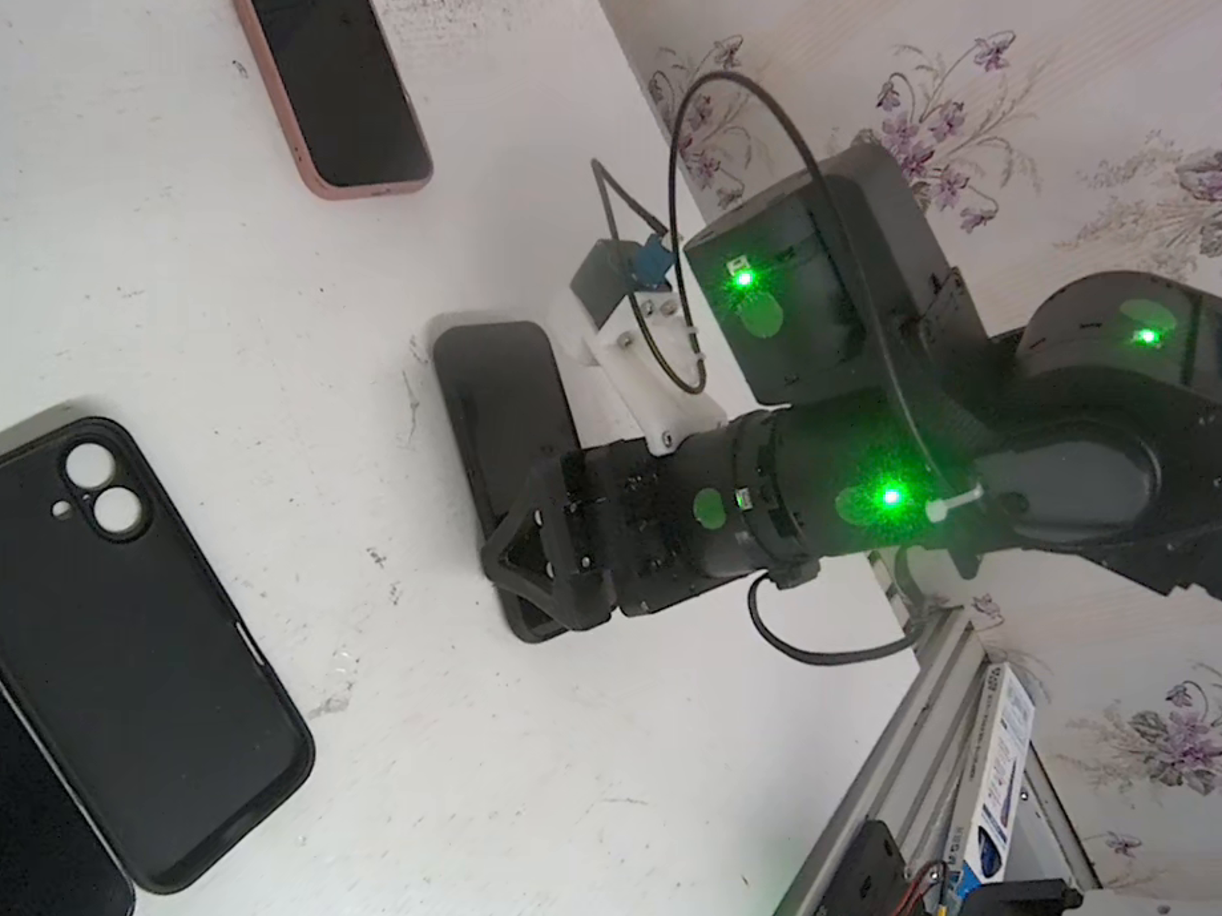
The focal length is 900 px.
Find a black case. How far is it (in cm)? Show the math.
Position in the image: (107, 628)
Edges: (0, 457), (241, 838)
Size in pixels = √((241 - 0)² + (838 - 457)²) = 451 px
True size ≈ 15.1 cm
Depth = focal length · true size / size in pixels = 900 · 15.1 / 451 = 30.1 cm
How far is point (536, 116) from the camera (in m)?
0.541
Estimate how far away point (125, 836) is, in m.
0.302
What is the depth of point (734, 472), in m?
0.337
